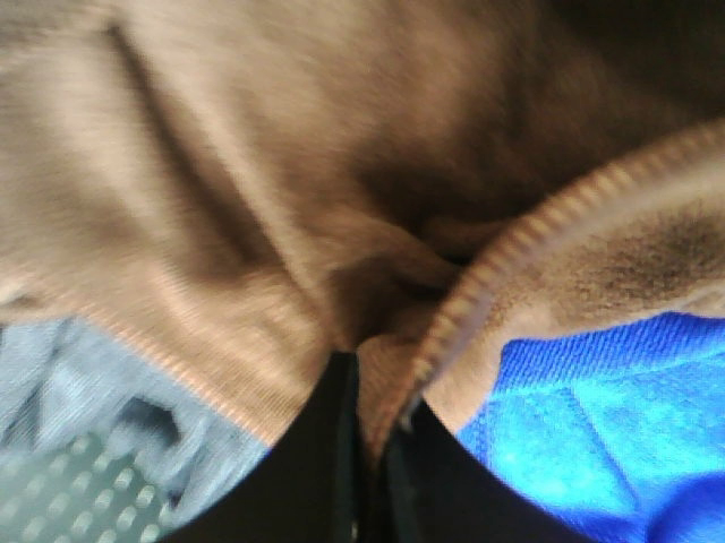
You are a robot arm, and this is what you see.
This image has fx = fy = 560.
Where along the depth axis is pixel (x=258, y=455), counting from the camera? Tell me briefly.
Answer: It's roughly 8.0 inches from the lens.
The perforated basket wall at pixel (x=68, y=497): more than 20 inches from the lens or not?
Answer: no
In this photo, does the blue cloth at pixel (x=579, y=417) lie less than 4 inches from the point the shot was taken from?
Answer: no
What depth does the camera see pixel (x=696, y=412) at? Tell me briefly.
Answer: Approximately 5.9 inches.
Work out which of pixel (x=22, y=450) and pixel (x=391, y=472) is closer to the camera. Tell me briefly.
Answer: It's pixel (x=391, y=472).
